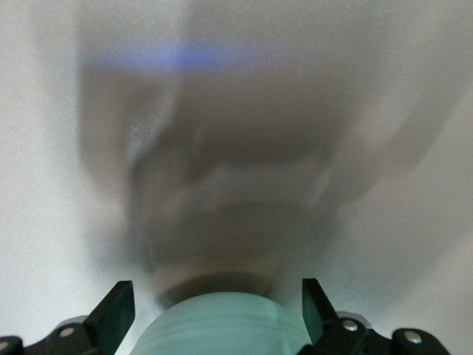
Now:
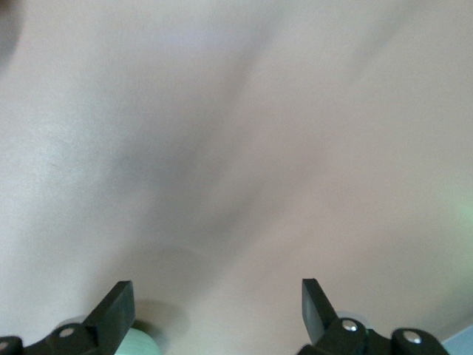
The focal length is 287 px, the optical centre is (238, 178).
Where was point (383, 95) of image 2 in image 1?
out of view
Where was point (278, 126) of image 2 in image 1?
out of view
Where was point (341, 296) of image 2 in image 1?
out of view
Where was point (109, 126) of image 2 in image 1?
out of view
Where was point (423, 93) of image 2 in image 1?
out of view
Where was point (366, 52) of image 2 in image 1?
out of view
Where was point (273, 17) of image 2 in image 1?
out of view
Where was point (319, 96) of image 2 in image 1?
out of view
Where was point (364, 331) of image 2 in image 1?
on the gripper
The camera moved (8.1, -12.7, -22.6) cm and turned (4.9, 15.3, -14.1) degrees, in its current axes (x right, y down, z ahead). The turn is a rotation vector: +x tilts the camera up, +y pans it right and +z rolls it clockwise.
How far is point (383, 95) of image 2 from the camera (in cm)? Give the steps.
In image 1: out of view, so can't triangulate
Depth: about 26.7 cm
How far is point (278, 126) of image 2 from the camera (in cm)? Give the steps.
In image 1: out of view, so can't triangulate
Depth: about 26.9 cm
